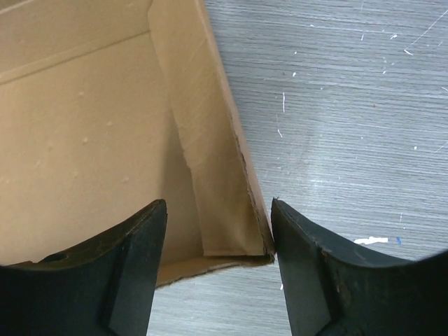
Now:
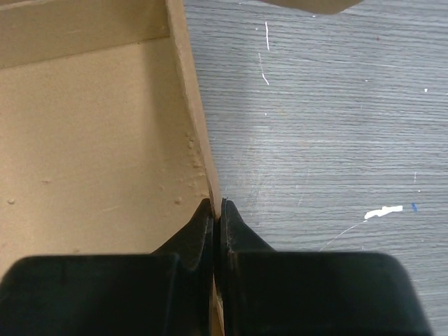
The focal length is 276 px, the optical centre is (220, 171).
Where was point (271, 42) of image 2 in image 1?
[286, 106]
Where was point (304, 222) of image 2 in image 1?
hidden
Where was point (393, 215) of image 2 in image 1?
[378, 244]
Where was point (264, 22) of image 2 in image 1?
[282, 92]
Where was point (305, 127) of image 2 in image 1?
[308, 170]
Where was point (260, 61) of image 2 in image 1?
[276, 120]
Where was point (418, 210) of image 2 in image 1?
[402, 243]
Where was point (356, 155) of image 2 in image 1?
[349, 194]
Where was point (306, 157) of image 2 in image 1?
[307, 192]
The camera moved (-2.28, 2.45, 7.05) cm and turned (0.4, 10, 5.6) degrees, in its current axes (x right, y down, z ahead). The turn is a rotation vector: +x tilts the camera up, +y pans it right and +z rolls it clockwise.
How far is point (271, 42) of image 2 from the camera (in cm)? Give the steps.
In image 1: (286, 106)
Lens distortion: small
Without the rotation = (286, 106) rotated by (-0.4, -10, -5.6) degrees = (230, 106)
Parallax in y = 106 - 42 = 64 px
Pixels from centre = 106 - 171 = -65 px
Depth = (focal length * move down - pixels from centre * move ahead) / parallax = (276 * 2.45 - (-65) * 7.05) / 64 = (676.2 - (-458.25)) / 64 = 1134.45 / 64 = 17.7 cm
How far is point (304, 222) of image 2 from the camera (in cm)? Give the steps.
In image 1: hidden, so can't triangulate
Depth ≈ 19.4 cm
